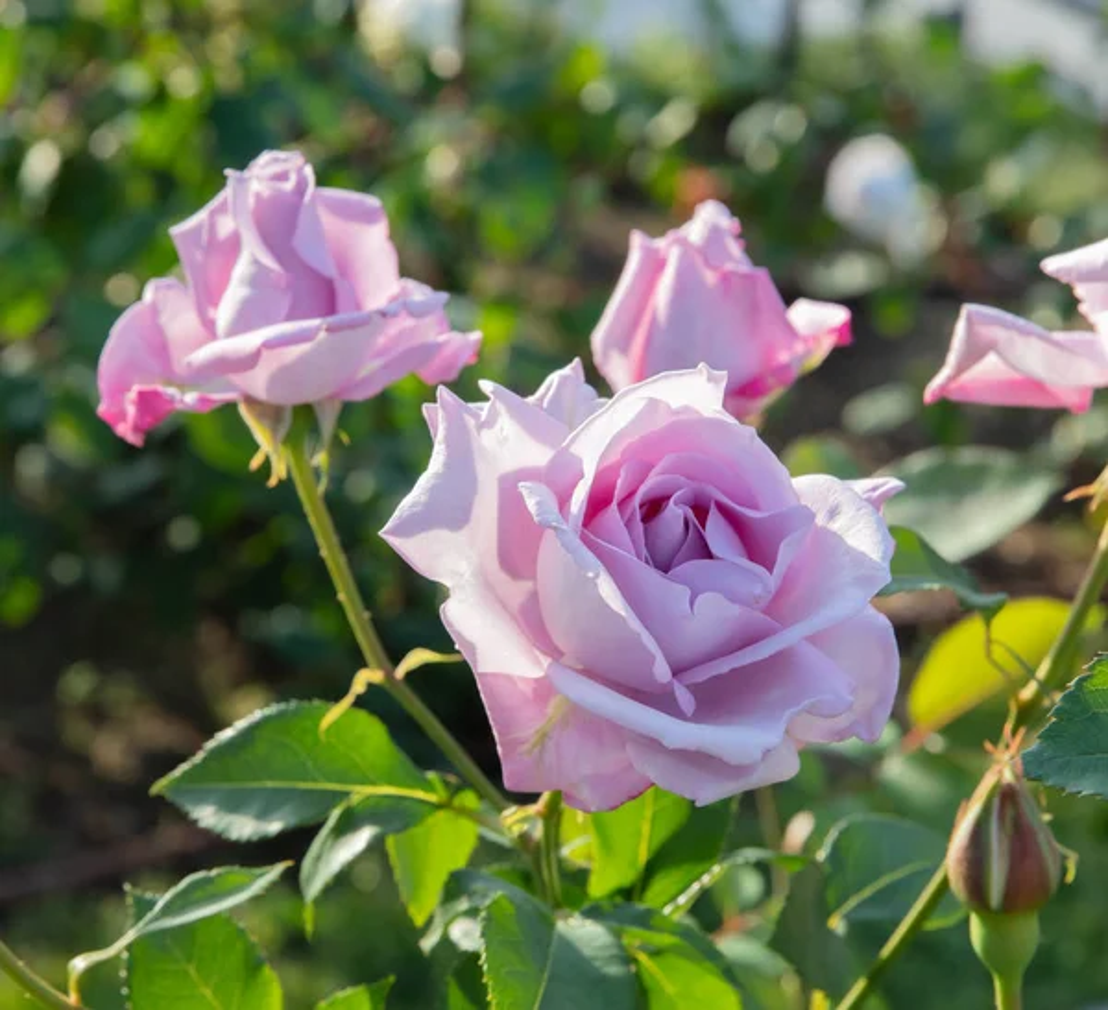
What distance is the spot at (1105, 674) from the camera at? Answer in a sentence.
The camera sees the spot at (1105, 674) at a depth of 0.465 metres.
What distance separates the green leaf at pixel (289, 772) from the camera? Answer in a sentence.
The depth of the green leaf at pixel (289, 772) is 0.533 metres.
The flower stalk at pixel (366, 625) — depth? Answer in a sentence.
The camera is separated from the flower stalk at pixel (366, 625) by 0.540 metres.
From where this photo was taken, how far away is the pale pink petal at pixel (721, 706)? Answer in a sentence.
The camera sees the pale pink petal at pixel (721, 706) at a depth of 0.442 metres.
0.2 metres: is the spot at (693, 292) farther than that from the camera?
Yes.
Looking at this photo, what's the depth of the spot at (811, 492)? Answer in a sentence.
From where the picture was taken, the spot at (811, 492) is about 0.454 metres away.
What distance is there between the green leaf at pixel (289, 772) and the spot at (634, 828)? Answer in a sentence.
The actual distance between the green leaf at pixel (289, 772) and the spot at (634, 828) is close to 0.078 metres.
